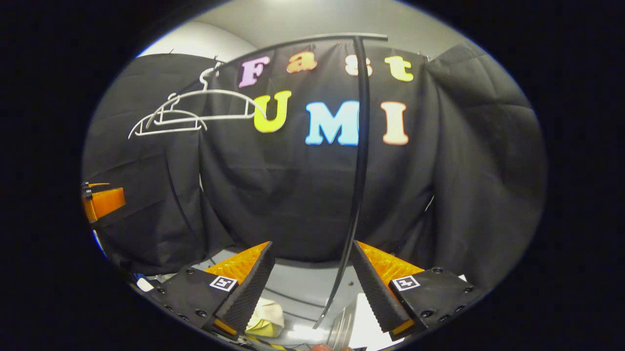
For pixel [252, 237] versus pixel [335, 200], the deeper object is pixel [252, 237].
In the real scene, pixel [252, 237] and pixel [335, 200] are separated by 98.7 cm, point to point.
In camera coordinates, pixel [282, 217] has a depth of 120.4 cm.
The 3D distance between pixel [198, 247] and pixel [201, 135] comes to 134.7 cm.
Pixel [311, 293] sits 100.3 cm from the camera.
